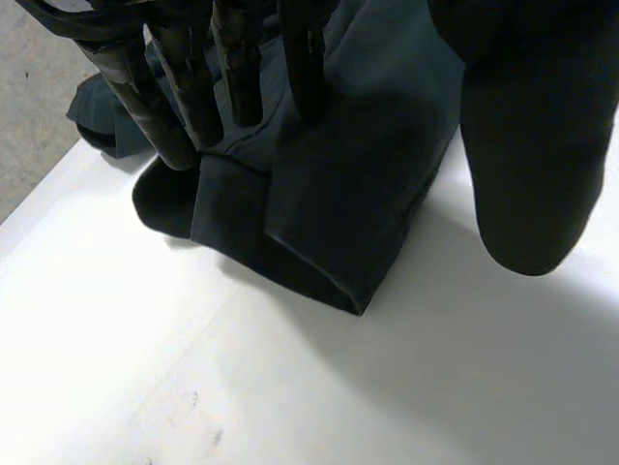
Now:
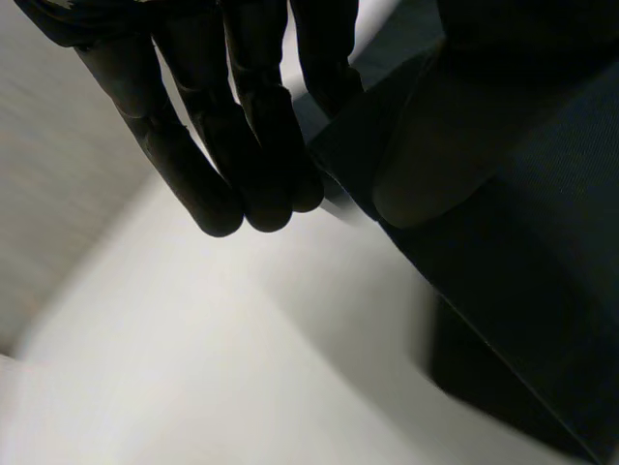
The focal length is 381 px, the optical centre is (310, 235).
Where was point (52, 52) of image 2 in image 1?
out of view
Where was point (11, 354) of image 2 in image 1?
out of view
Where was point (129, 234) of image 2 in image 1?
[60, 174]
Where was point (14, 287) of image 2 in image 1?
out of view
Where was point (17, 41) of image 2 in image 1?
out of view
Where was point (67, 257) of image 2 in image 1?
out of view
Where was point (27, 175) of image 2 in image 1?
out of view
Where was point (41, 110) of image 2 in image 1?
out of view
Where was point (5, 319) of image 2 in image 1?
out of view
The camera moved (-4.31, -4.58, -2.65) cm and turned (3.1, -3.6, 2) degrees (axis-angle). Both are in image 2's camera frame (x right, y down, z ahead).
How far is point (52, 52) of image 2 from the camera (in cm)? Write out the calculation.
In image 1: out of view, so can't triangulate
Depth by eye: about 52.1 cm
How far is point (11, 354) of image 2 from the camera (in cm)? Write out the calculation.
In image 1: out of view, so can't triangulate
Depth by eye: about 61.1 cm
